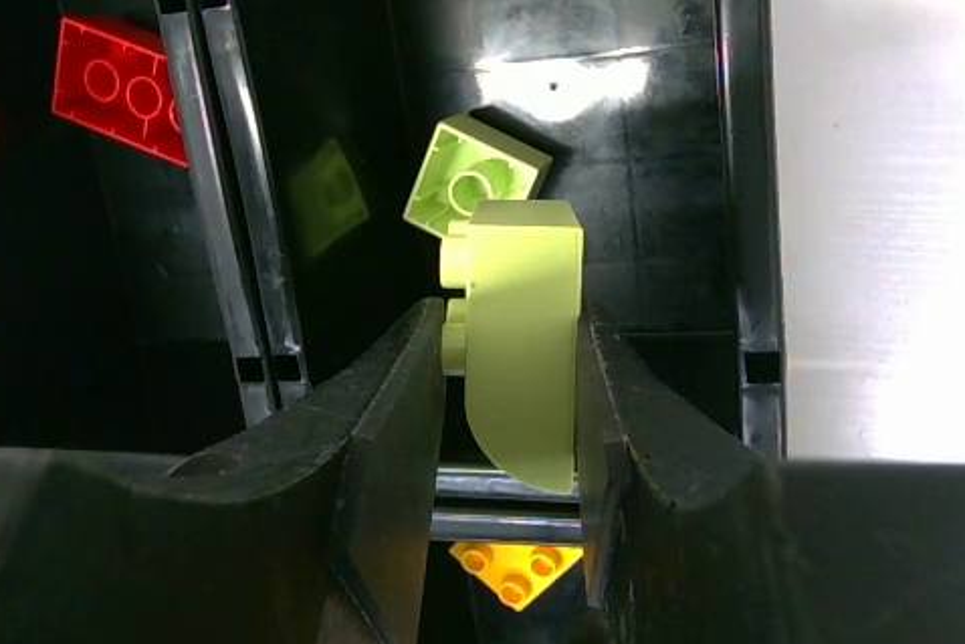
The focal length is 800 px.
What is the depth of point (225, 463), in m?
0.075
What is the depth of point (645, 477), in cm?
6.7
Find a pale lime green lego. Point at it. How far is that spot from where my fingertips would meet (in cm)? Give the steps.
Where the fingertips would meet: pixel (509, 320), depth ≈ 14.9 cm
Pale lime green lego: pixel (515, 255), depth ≈ 14.0 cm
Ahead = object depth - fingertip depth = 14.0 - 14.9 = -0.9 cm
Right of the fingertips ≈ 0.1 cm
Down from the fingertips ≈ -1.3 cm
Total distance = √(ahead² + right² + down²) = √((-0.9)² + 0.1² + (-1.3)²) = 1.6 cm
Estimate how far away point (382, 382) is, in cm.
10.1
